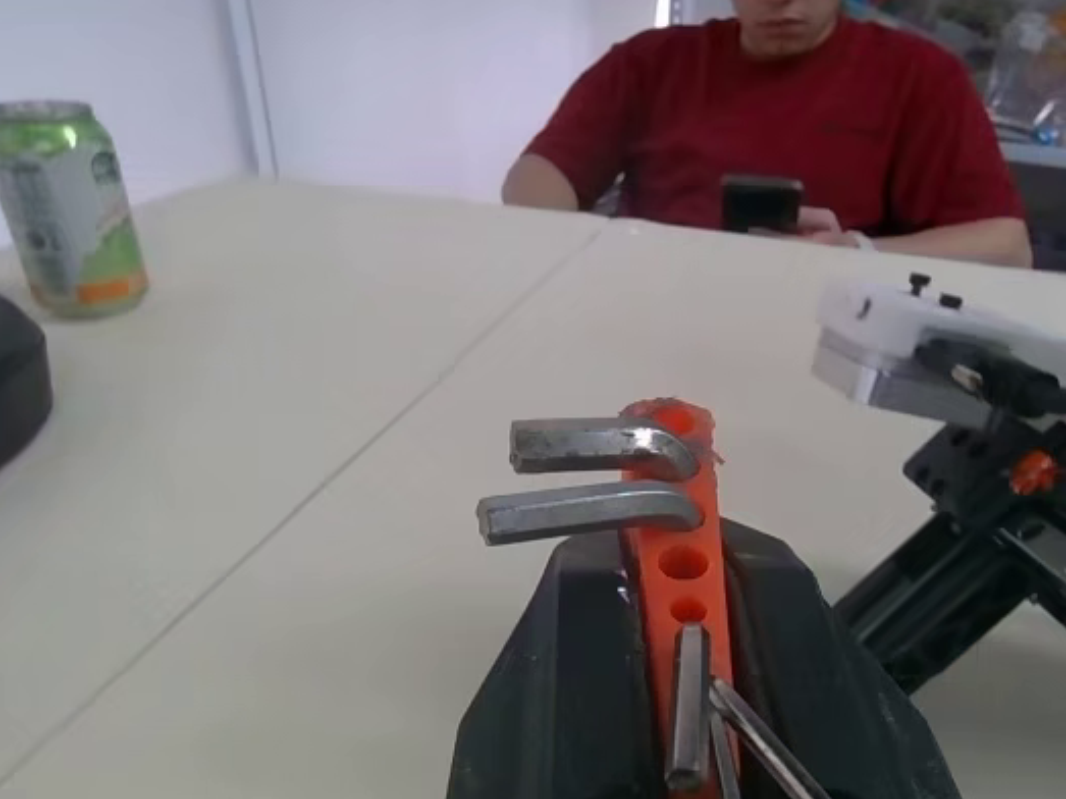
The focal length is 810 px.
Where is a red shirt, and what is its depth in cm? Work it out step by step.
Pixel: (877, 121)
Opposite edges: (555, 112), (992, 133)
Size in pixels = √((992 - 555)² + (133 - 112)²) = 438 px
Real size ≈ 50.7 cm
Depth = focal length × real size / size in pixels = 810 × 50.7 / 438 = 93.8 cm
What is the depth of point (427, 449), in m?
0.36
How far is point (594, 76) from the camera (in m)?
0.99
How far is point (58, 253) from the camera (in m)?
0.43
